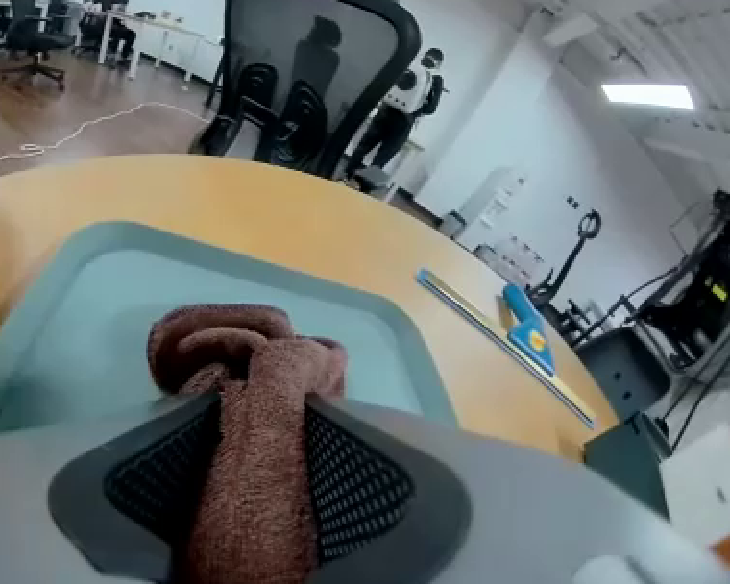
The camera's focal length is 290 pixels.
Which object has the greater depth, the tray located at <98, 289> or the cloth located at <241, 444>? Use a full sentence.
Of the tray located at <98, 289> and the cloth located at <241, 444>, the one with the larger depth is the tray.
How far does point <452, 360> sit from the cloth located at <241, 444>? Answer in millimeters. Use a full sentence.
The vector from the cloth located at <241, 444> to point <452, 360> has a length of 218 mm.
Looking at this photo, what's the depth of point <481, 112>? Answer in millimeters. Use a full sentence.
In camera coordinates, point <481, 112> has a depth of 3285 mm.
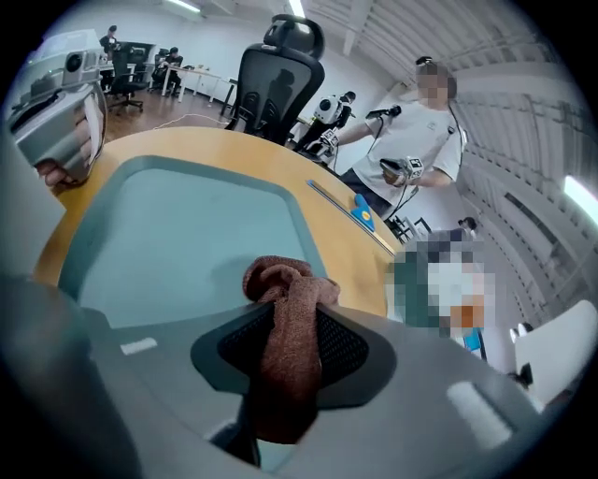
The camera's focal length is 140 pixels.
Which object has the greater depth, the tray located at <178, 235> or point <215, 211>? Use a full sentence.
Of the tray located at <178, 235> and point <215, 211>, the one with the larger depth is point <215, 211>.
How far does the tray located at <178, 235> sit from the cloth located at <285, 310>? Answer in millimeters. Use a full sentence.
The vector from the cloth located at <285, 310> to the tray located at <178, 235> has a length of 113 mm.
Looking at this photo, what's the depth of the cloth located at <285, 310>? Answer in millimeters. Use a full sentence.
In camera coordinates, the cloth located at <285, 310> has a depth of 93 mm.
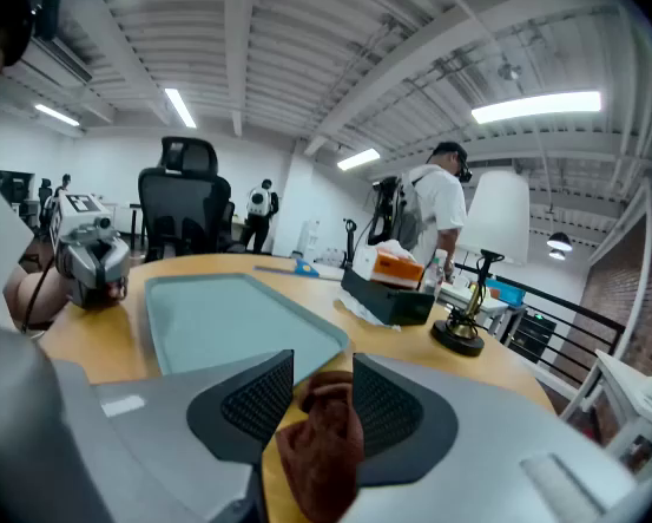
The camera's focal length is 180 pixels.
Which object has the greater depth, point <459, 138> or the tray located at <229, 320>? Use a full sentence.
Of point <459, 138> and the tray located at <229, 320>, the one with the larger depth is point <459, 138>.
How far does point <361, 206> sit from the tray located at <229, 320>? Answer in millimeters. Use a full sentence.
The vector from the tray located at <229, 320> to point <361, 206> has a length of 5015 mm.
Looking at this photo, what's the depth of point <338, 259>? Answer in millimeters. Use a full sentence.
In camera coordinates, point <338, 259> has a depth of 4504 mm.
